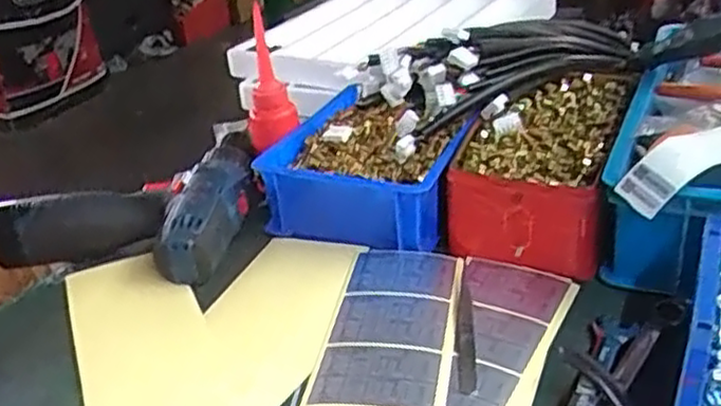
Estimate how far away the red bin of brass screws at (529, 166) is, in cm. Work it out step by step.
Edges: (576, 72), (531, 267)
Actual span across the line of sight: about 16.7 cm
Apparent span = sqrt((576 - 531)^2 + (267 - 72)^2) = 200 px
Focal length: about 750 px
Distance = focal length * actual span / apparent span = 750 * 16.7 / 200 = 62.6 cm
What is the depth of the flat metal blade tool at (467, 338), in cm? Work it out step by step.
Edges: (462, 282), (469, 394)
Actual span across the line of sight: about 7.2 cm
Apparent span = sqrt((469 - 462)^2 + (394 - 282)^2) = 112 px
Distance = focal length * actual span / apparent span = 750 * 7.2 / 112 = 48.2 cm
